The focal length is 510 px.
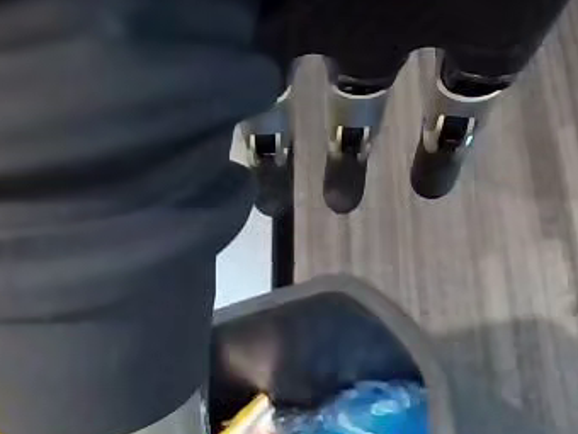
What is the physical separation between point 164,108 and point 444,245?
664 mm

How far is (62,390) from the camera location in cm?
5.6

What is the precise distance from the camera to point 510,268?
61.3cm

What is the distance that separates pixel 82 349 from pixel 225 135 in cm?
3.0

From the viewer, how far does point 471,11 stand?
0.307ft

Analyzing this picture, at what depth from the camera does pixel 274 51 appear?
0.260 ft

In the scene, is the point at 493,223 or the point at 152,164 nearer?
the point at 152,164

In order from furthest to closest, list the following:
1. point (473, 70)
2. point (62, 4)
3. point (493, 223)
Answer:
point (493, 223)
point (473, 70)
point (62, 4)

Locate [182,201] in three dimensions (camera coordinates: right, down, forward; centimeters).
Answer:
(-1.2, -0.2, 6.0)

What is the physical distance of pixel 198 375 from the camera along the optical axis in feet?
0.221

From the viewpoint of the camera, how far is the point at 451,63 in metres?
0.123

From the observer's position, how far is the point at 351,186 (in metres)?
0.195

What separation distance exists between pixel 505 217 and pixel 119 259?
25.79 inches

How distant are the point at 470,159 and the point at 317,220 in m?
0.247

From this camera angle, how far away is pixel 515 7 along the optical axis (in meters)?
0.093

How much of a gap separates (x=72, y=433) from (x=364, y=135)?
138 mm

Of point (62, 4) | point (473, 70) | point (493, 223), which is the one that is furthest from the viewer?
point (493, 223)

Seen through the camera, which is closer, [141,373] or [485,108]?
[141,373]

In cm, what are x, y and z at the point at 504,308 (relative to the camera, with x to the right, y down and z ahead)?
(24.9, 10.7, 59.6)

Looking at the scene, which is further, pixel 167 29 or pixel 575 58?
pixel 575 58

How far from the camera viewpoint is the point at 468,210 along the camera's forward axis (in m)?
0.681

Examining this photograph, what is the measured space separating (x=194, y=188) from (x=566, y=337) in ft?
1.917

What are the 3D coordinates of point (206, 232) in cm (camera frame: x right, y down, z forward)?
(-1.0, 0.2, 6.2)
